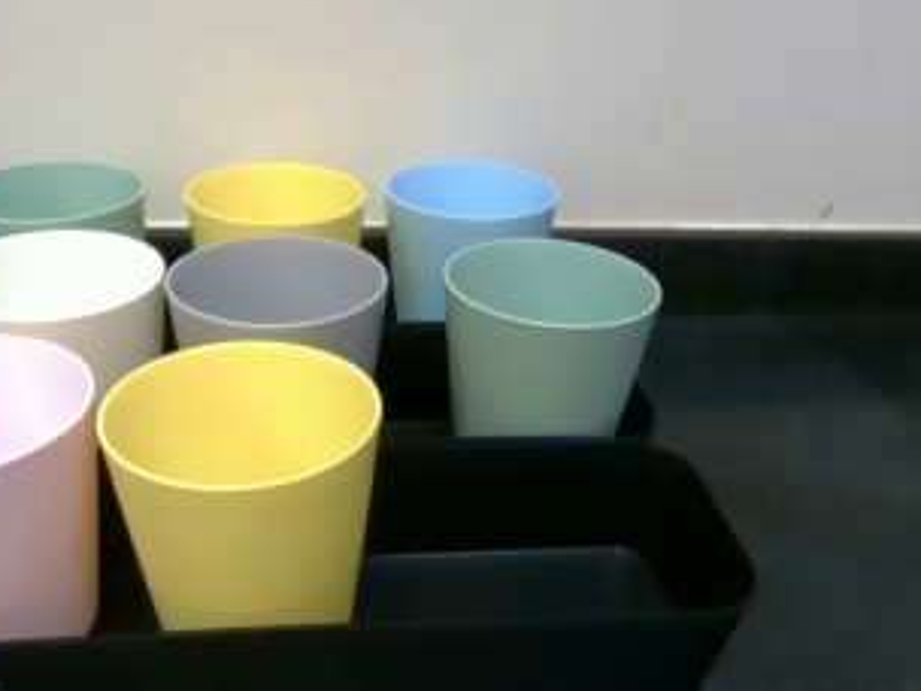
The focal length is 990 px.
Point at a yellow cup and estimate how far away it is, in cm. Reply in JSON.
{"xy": [240, 419], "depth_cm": 29.6}
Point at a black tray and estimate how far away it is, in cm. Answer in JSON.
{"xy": [555, 583], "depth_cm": 33.5}
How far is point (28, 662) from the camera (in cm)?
25.1
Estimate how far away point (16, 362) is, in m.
0.283
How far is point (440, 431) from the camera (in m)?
0.402
